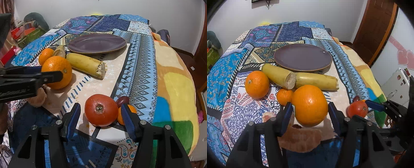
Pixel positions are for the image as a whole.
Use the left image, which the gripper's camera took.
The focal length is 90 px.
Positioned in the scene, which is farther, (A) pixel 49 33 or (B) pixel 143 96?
(A) pixel 49 33

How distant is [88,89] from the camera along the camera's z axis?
170 millimetres

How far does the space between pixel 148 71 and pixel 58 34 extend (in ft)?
1.397

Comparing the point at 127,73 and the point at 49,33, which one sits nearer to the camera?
the point at 127,73

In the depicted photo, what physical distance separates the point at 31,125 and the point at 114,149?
15.2 centimetres

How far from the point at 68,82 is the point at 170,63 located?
28.6 centimetres

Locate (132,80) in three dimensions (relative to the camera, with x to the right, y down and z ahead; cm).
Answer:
(6.0, -0.7, 18.0)

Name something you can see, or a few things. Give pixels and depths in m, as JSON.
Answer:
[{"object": "tomato", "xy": [101, 110], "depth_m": 0.105}]

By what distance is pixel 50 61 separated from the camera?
14.3 cm

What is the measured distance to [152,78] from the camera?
0.580 ft

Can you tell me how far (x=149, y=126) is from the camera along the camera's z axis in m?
0.066

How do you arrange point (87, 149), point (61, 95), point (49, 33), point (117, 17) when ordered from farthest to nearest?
point (117, 17)
point (49, 33)
point (61, 95)
point (87, 149)

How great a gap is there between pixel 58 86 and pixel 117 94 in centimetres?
11.5

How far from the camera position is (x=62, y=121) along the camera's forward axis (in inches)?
2.83

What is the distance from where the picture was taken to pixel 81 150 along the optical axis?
3.85 inches

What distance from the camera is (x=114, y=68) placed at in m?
0.207

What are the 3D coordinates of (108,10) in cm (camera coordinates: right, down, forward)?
(8.1, -106.7, 94.7)

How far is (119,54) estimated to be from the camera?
23.6 centimetres
